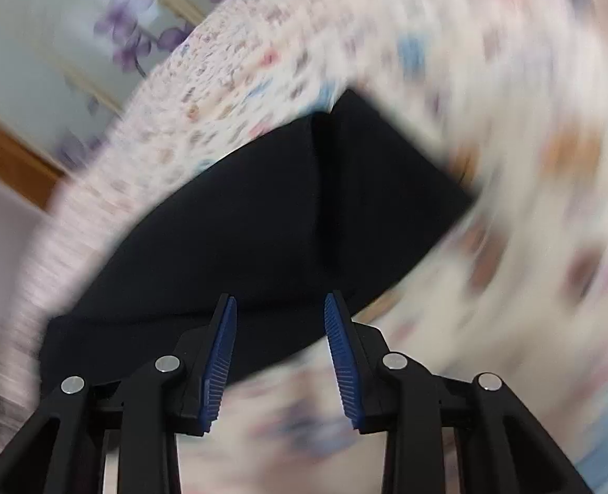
### What is the distance between the camera and the surface at (529,115)? No need to be exact.
6 inches

### How far away from the viewer does the surface at (494,231) sit? No need to be exact.
5 inches

### Need depth of the surface at (27,229) from the camera. No need to be exact.
98 inches

### Am I right that the surface at (145,166) is closer to the camera than the surface at (30,273), or not? (Y/N)
Y

### Please compute the straight-line distance between the surface at (494,231) and the surface at (529,115). No need to be exact.
3 inches

### In the actual world, the surface at (27,229) is how far from the surface at (30,273)? No need to be exact.
109 inches

### Depth of the surface at (434,275) from the viewer? No need to be exact.
6 inches

### what is distance of the surface at (196,67) to the camera
No need to be exact.
24 inches

